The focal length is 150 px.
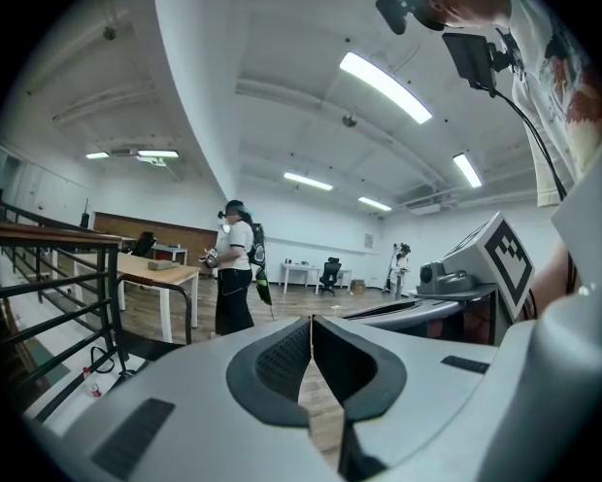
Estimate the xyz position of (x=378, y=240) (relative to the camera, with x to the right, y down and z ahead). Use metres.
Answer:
(3.184, -0.027, 5.642)

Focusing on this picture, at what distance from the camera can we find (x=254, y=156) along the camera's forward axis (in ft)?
10.399

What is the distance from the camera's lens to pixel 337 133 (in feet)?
8.178

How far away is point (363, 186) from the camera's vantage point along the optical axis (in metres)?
4.027

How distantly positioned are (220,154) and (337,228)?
410.7 centimetres

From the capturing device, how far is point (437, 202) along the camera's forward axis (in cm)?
308.0

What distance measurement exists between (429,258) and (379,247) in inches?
84.04

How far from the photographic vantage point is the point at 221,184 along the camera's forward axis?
2.580 meters

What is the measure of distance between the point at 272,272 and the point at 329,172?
337.8 cm

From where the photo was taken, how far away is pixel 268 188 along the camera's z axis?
4446 mm

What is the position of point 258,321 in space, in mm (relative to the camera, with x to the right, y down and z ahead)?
(-642, 1202, 2014)

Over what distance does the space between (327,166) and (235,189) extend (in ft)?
8.593

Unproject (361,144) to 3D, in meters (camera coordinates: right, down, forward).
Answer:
(1.246, -2.030, 2.622)

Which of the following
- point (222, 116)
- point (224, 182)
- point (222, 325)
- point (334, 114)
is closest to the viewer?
point (222, 325)

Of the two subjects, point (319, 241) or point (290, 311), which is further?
point (319, 241)

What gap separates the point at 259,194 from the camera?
14.338 feet

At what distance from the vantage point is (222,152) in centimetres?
217.9

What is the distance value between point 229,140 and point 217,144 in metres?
0.571

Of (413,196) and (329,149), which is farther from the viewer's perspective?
(413,196)

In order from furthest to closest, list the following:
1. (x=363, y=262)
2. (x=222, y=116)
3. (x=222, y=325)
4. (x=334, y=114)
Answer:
(x=363, y=262)
(x=334, y=114)
(x=222, y=116)
(x=222, y=325)

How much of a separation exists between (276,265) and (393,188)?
4369 millimetres

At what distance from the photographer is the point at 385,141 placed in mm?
2311

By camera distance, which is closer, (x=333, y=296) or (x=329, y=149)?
(x=329, y=149)
